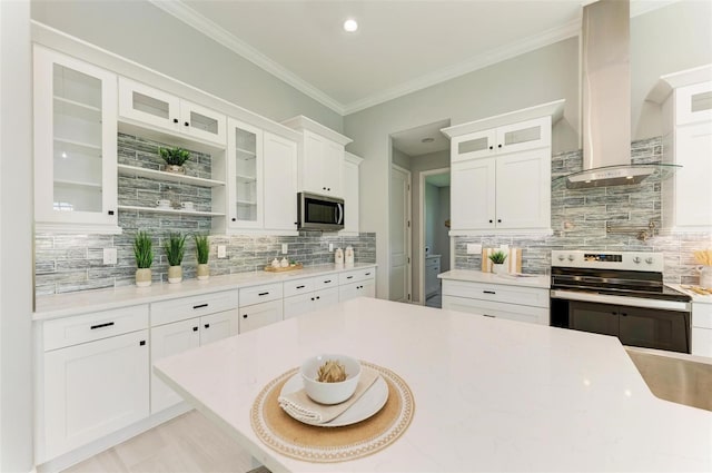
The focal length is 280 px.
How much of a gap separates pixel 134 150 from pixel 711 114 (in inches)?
167

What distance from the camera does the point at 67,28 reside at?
193 cm

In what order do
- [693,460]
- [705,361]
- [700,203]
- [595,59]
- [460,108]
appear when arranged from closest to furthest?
1. [693,460]
2. [705,361]
3. [700,203]
4. [595,59]
5. [460,108]

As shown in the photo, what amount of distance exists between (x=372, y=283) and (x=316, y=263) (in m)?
0.82

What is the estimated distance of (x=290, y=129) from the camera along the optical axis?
121 inches

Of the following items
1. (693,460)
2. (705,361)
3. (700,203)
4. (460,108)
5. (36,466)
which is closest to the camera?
(693,460)

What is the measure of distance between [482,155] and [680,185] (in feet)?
4.84

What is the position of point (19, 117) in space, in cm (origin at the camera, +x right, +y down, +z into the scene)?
(-172, -61, 144)

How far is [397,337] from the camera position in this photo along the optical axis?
1.09 m

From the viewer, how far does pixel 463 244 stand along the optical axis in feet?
11.1

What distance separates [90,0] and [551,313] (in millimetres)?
4210

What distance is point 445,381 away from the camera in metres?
0.77

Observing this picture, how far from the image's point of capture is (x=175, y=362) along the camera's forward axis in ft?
2.95

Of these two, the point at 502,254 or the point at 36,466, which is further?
the point at 502,254

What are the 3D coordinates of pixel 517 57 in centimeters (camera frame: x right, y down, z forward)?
(175, -194, 304)

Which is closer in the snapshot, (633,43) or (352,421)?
(352,421)

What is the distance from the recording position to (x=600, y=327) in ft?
6.83

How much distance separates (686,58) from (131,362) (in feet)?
15.5

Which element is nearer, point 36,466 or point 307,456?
point 307,456

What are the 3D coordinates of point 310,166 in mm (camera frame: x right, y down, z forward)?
(-526, -818, 3289)

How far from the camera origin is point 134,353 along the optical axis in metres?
1.72

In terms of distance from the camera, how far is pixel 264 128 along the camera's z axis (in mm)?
2850

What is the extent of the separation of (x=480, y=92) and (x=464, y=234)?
5.48 feet
